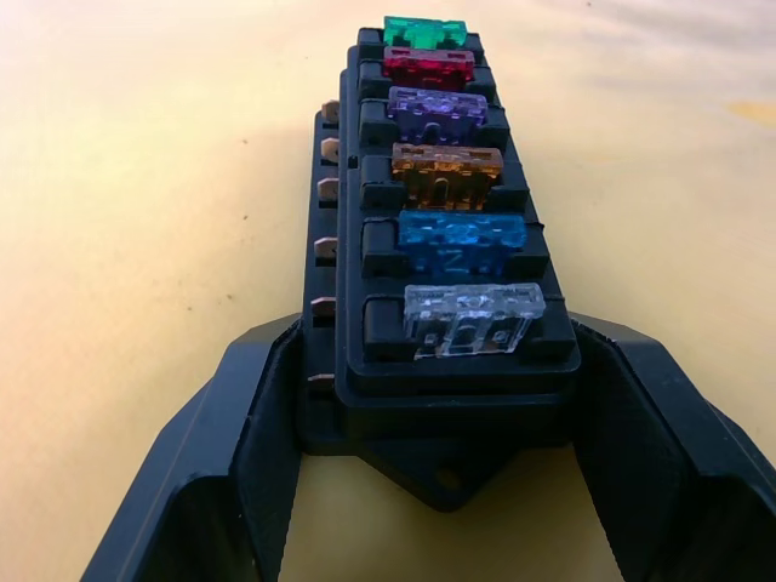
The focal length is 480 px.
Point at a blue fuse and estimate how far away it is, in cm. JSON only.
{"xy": [440, 241], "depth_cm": 8.0}
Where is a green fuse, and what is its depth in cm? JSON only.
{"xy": [418, 33], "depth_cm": 12.6}
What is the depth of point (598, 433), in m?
0.07
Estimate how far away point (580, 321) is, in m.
0.08
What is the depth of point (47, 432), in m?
0.09
